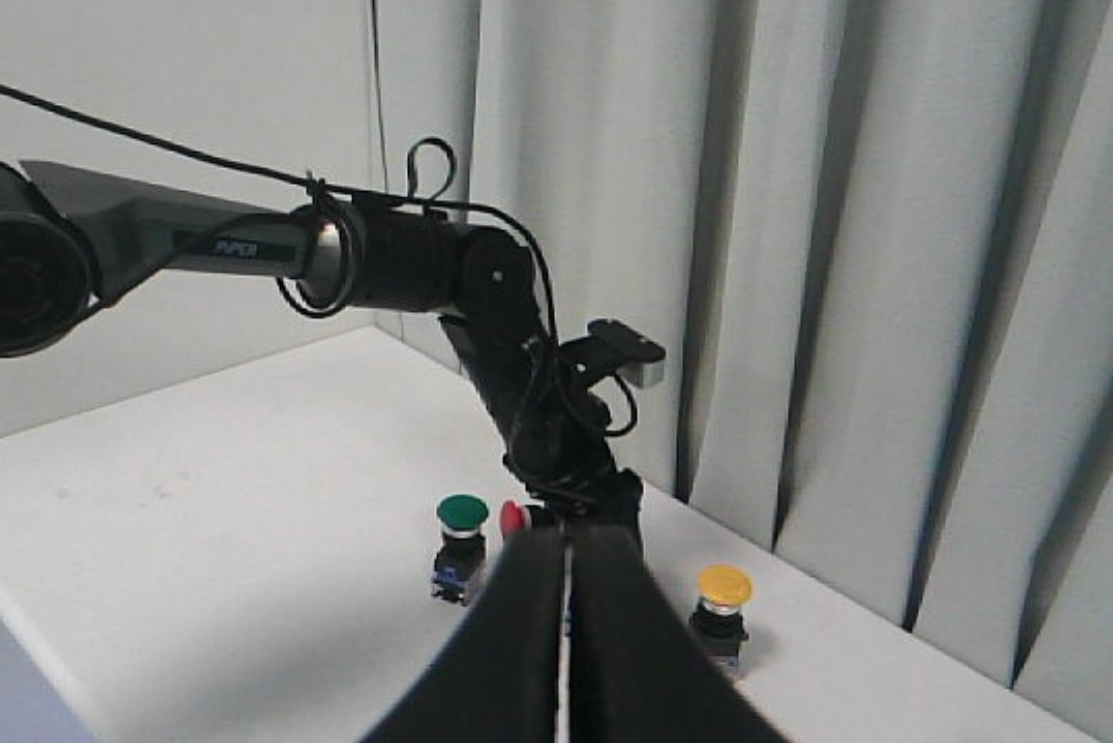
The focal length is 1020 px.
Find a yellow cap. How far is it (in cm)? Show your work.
Pixel: (725, 584)
Edge pixels: (700, 585), (751, 585)
Span in the image = 751 - 700 = 51 px
Actual span ~ 3.6 cm
Distance = focal length * actual span / span in the image = 1020 * 3.6 / 51 = 72.0 cm
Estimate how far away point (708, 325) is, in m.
0.857
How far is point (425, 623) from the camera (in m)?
0.753
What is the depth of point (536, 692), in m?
0.079
